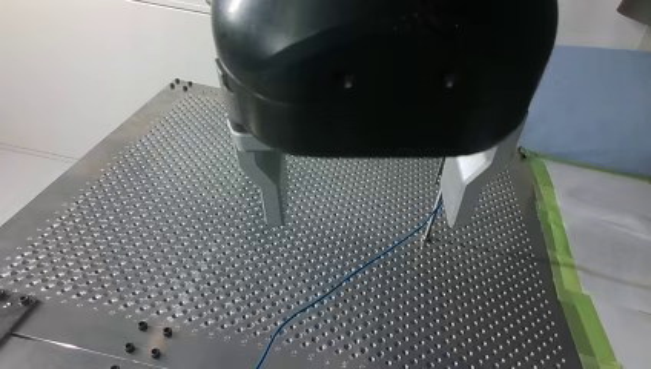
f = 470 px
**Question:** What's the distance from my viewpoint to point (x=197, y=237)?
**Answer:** The camera is 0.676 m from point (x=197, y=237).

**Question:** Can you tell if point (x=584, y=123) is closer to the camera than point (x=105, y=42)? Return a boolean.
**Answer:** true

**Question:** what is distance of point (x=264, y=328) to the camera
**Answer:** That's 0.565 m.

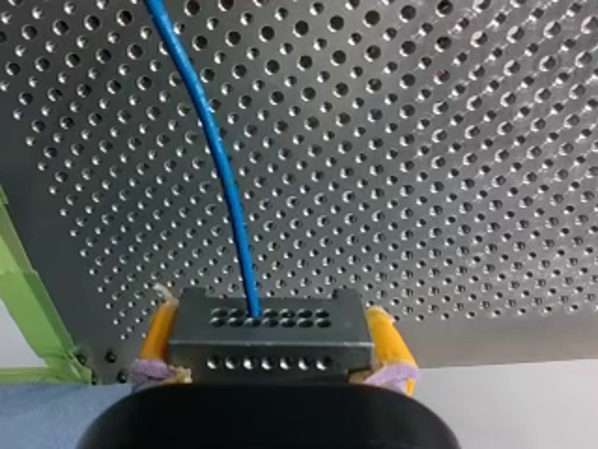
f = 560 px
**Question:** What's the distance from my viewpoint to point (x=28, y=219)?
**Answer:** The camera is 0.417 m from point (x=28, y=219).

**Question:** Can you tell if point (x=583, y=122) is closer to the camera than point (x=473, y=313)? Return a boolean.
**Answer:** true

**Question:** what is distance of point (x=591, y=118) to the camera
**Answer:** That's 0.365 m.

